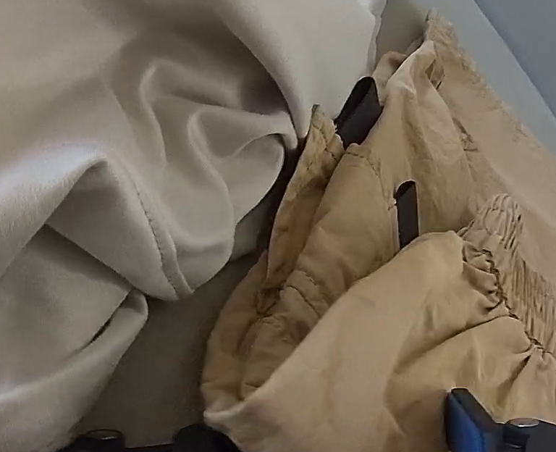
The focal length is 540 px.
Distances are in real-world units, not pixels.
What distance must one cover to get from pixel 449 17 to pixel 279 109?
1.195 ft

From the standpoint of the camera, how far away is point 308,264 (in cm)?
14.8

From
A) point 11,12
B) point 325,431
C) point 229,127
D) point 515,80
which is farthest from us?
point 515,80

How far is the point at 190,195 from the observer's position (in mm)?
125

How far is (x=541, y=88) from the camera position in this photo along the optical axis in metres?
0.534

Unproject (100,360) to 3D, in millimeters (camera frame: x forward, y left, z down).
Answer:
(108, 39, 27)

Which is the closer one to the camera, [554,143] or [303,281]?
[303,281]

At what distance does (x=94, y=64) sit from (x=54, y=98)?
0.046ft

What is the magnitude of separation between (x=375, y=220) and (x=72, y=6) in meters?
0.106

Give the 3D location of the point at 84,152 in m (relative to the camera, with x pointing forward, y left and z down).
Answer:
(0.088, 0.034, -0.013)

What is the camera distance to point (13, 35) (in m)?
0.087

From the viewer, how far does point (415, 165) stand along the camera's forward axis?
0.657 ft

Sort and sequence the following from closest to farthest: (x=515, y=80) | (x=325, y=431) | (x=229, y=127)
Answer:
1. (x=325, y=431)
2. (x=229, y=127)
3. (x=515, y=80)

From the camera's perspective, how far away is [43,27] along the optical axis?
93 millimetres

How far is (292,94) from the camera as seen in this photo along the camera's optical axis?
0.138m

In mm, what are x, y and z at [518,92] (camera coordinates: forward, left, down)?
(471, -226, -134)

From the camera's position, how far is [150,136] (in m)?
0.120

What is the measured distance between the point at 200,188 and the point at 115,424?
0.202 feet

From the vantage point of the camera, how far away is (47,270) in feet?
0.325

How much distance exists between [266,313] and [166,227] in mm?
48

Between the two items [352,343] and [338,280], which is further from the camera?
[338,280]

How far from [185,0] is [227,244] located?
0.191 feet

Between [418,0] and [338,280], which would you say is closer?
[338,280]
